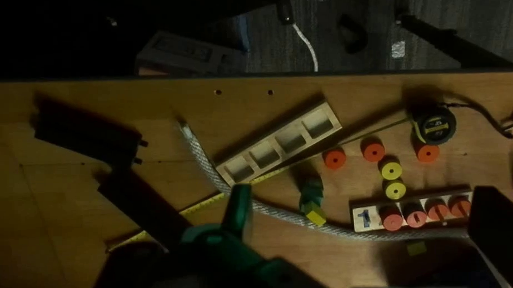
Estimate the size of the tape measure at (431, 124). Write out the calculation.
Real size ~ 6.3 cm
Endpoints: (414, 128), (455, 120)
Apparent size = sqrt((455 - 414)**2 + (128 - 120)**2) = 42 px
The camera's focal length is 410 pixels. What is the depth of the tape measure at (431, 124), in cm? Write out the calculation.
Depth = focal length * real size / apparent size = 410 * 6.3 / 42 = 61.5 cm
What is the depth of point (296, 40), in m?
1.501
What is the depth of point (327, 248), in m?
0.791
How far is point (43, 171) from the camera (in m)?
0.705
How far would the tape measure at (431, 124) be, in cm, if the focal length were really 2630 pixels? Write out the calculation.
Depth = focal length * real size / apparent size = 2630 * 6.3 / 42 = 394.5 cm
